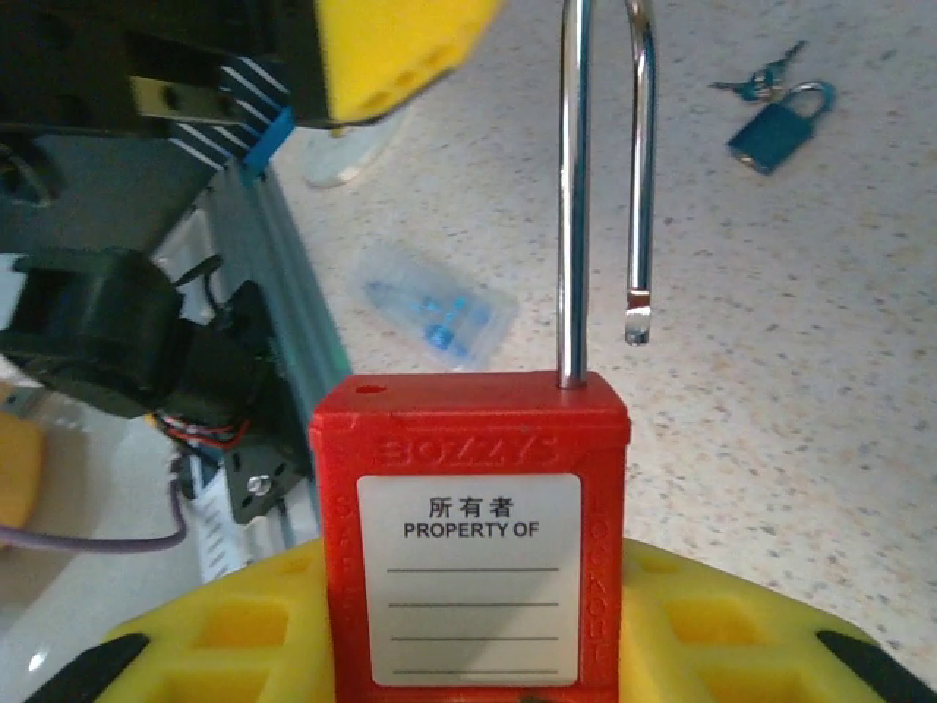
In a horizontally flipped copy of this photo, is the small padlock at (779, 131) to the right or left of the silver shackle? left
If a grasp were aimed at the exact centre of this view, on which side of the small padlock at (779, 131) would the gripper close, left or right? left
Sorting items by how far they are from the camera, farthest first, does the small padlock at (779, 131) come after the silver shackle? no
Assuming the red padlock at (473, 486) and the small padlock at (779, 131) were identical in real size, which would cover more pixels, the red padlock at (473, 486) or the small padlock at (779, 131)? the red padlock
